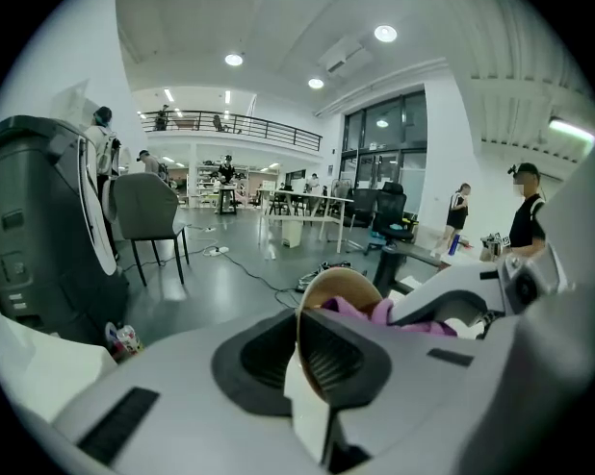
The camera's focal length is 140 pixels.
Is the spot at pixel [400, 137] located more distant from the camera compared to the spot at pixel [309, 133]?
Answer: no
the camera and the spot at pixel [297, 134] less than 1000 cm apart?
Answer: yes
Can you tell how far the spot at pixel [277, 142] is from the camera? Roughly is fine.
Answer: around 455 cm
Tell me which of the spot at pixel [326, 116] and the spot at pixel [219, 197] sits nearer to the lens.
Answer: the spot at pixel [219, 197]
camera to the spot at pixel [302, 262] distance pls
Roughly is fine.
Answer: around 151 cm
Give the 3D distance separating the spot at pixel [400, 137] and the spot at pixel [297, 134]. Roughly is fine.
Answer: around 364 cm
